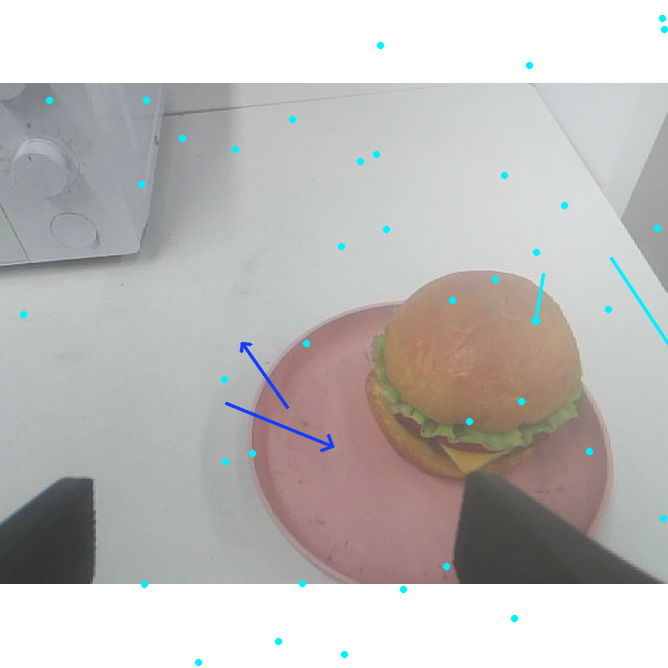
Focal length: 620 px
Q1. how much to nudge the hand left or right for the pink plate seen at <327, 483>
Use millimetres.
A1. 37 millimetres to the right

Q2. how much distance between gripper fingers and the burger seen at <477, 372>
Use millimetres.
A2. Around 230 millimetres

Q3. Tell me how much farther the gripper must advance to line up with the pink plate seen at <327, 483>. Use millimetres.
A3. Around 234 millimetres

